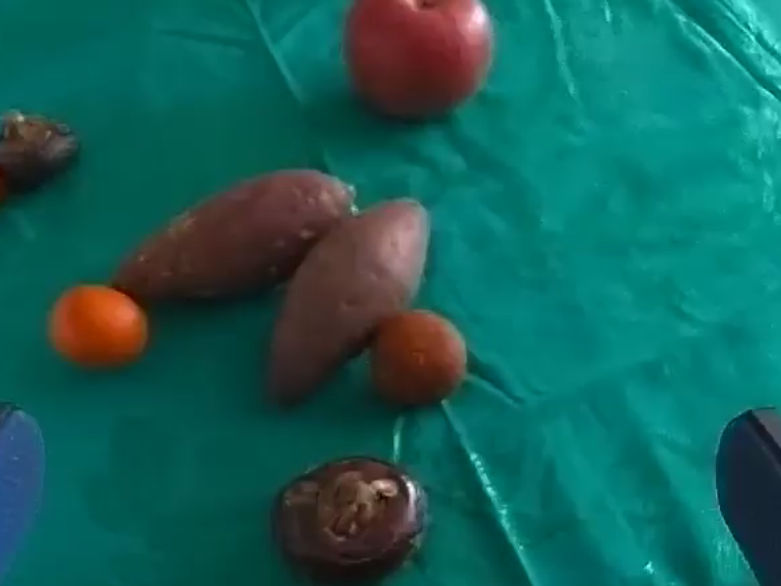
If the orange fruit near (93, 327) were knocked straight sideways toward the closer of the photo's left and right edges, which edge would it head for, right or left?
left
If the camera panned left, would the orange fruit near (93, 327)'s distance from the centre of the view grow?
no
